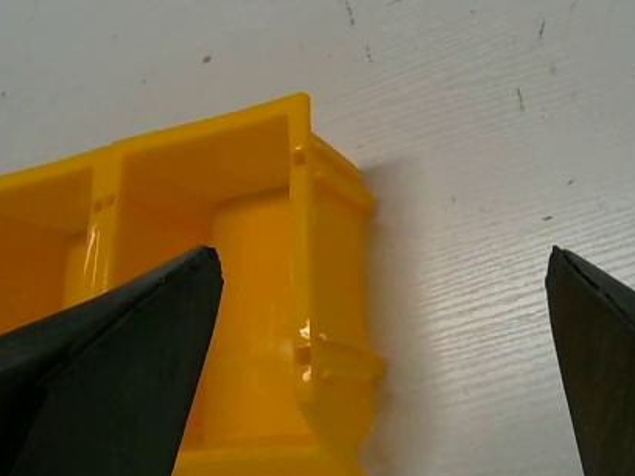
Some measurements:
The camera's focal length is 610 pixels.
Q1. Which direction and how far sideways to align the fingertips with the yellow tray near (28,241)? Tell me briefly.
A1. Roughly 24.0 cm to the left for the yellow tray.

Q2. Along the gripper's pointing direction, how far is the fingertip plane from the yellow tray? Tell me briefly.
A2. Looks like 14.0 cm.

